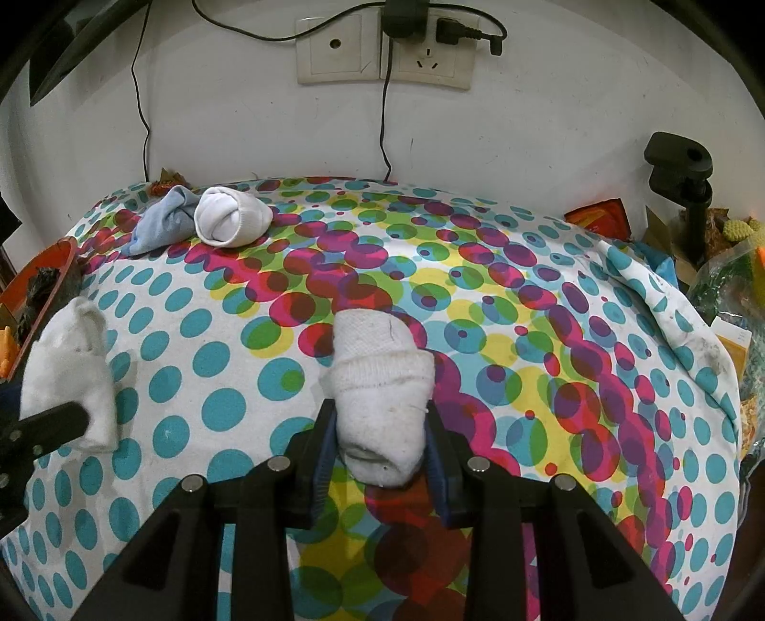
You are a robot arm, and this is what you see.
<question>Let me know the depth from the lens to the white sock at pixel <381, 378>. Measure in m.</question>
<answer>0.108 m.</answer>
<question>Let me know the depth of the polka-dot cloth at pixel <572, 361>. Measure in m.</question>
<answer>0.148 m.</answer>
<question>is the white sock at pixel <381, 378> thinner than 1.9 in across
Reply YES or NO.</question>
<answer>YES.</answer>
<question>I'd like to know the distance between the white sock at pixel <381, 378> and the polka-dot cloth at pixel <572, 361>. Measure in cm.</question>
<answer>12.2 cm.</answer>
